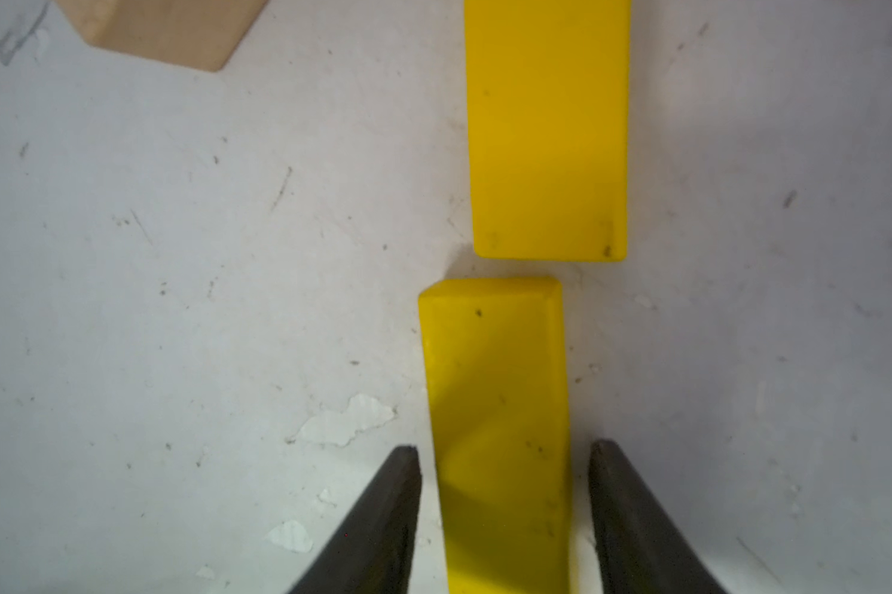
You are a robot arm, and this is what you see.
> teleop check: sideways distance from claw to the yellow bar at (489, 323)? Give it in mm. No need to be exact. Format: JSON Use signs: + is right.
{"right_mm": -3}
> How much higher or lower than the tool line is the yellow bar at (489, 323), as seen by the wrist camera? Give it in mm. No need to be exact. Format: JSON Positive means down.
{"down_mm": -36}
